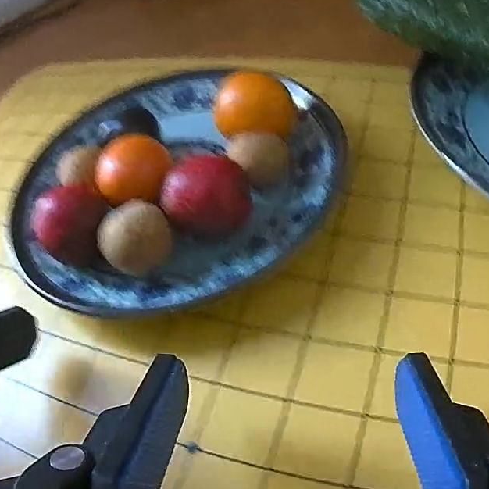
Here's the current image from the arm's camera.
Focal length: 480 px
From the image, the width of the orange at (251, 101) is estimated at 1.3 inches.
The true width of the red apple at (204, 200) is 1.2 inches.
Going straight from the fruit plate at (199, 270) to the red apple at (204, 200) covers 1.0 inches.
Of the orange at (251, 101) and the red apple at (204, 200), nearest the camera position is the red apple.
